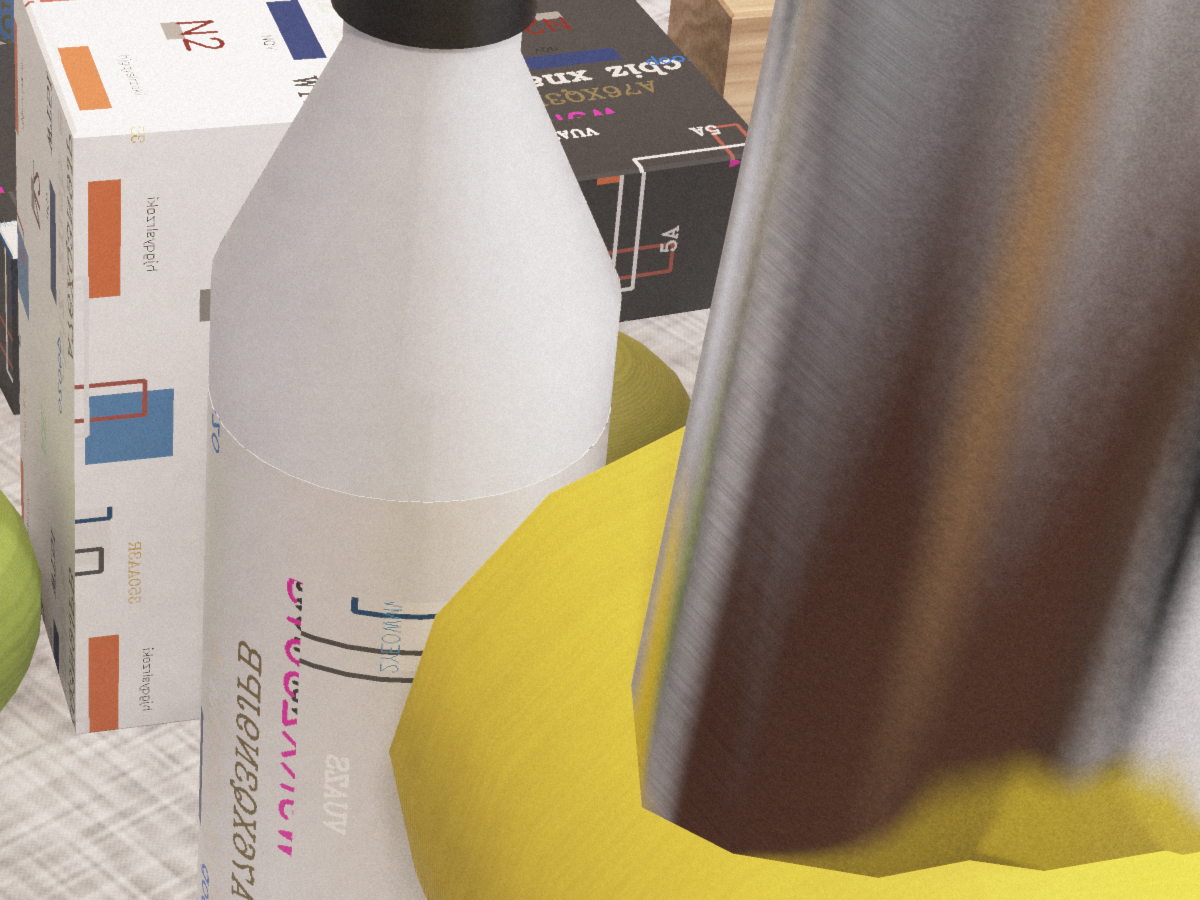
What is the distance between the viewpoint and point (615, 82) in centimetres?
79.1

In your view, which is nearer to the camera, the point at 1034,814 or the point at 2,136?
the point at 1034,814

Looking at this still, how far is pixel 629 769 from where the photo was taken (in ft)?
1.370

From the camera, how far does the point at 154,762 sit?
0.637m

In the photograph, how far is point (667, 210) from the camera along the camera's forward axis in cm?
76.7

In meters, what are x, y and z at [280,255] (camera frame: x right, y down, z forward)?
(-0.047, -0.028, 0.502)

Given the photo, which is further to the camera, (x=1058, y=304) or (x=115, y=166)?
(x=115, y=166)

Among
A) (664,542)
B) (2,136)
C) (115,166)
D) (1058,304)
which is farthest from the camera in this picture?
(2,136)

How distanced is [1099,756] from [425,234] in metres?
0.156

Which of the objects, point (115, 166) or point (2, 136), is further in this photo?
point (2, 136)

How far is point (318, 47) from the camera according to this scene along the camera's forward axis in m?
0.603

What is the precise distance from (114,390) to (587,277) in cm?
12.3

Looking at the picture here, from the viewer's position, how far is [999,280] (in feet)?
1.144

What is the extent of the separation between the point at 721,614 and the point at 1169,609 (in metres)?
0.053

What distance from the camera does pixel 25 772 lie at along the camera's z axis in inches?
24.89

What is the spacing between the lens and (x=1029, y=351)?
0.351 meters

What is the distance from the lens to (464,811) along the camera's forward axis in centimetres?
44.5

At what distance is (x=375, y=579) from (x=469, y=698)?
72 millimetres

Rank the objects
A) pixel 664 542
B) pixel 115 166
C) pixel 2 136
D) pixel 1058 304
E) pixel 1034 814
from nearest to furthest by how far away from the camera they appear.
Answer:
pixel 1058 304 → pixel 1034 814 → pixel 664 542 → pixel 115 166 → pixel 2 136

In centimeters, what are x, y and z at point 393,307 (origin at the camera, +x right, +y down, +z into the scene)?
(-3.0, -2.1, 49.5)

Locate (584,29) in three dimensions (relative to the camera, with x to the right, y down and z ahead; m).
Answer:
(-0.004, -0.099, 0.812)

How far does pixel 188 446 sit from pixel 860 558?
0.262 m

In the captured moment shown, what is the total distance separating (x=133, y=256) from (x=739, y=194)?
0.732 ft
